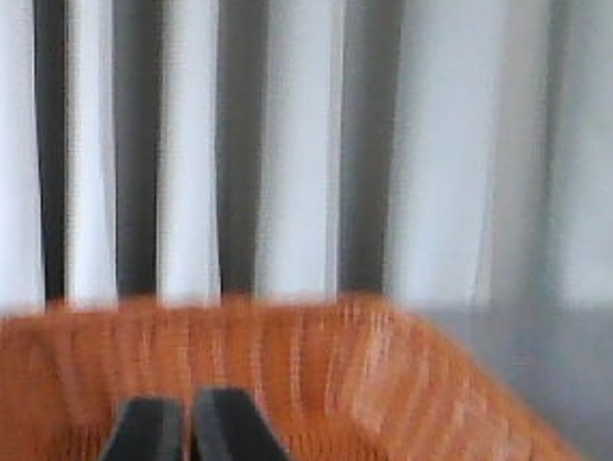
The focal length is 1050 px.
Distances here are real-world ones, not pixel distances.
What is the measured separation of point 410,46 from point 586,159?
0.526 feet

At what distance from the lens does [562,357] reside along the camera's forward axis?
0.74 m

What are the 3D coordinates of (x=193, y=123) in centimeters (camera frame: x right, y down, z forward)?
(-8.3, -7.9, 76.9)

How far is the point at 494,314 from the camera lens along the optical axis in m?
0.82

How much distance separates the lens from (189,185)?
2.568ft

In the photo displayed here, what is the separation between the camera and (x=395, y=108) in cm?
80.5

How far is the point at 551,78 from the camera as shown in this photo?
79.8cm

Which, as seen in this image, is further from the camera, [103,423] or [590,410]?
[590,410]

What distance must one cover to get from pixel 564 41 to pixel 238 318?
361 mm

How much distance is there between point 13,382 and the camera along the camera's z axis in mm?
508

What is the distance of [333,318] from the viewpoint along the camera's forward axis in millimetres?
592

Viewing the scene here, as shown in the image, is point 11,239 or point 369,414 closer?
point 369,414

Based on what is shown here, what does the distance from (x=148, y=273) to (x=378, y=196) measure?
18.9cm

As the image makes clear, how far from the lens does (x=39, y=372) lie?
54.3cm

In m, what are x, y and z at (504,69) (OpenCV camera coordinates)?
(0.141, -0.115, 0.768)

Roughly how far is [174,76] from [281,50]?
8.1cm

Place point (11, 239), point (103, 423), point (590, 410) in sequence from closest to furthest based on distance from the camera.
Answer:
point (103, 423)
point (590, 410)
point (11, 239)

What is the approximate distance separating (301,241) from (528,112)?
19.3cm

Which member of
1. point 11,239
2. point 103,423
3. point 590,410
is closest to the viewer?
point 103,423

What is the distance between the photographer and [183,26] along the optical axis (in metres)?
0.75

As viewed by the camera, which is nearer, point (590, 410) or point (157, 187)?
point (590, 410)

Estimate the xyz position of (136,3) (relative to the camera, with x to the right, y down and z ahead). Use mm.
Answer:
(-123, -165, 750)

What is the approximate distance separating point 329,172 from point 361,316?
0.711ft
